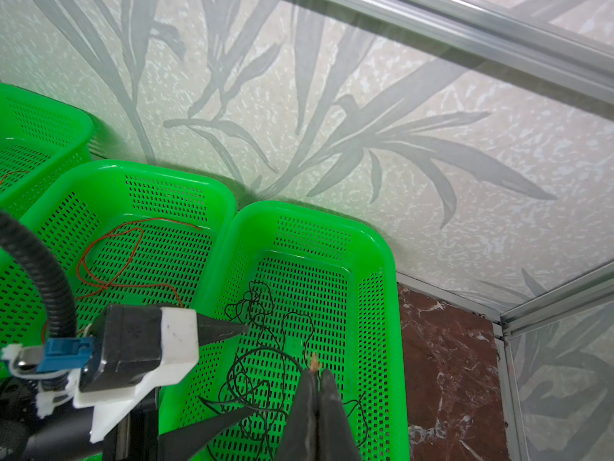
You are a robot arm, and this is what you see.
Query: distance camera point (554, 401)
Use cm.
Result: 41.4
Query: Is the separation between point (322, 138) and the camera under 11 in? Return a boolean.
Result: false
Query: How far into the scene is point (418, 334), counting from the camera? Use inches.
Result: 18.1
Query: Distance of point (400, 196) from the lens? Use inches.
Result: 16.5
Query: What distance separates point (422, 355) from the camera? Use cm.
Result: 44.0
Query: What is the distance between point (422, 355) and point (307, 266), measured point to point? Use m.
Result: 0.246
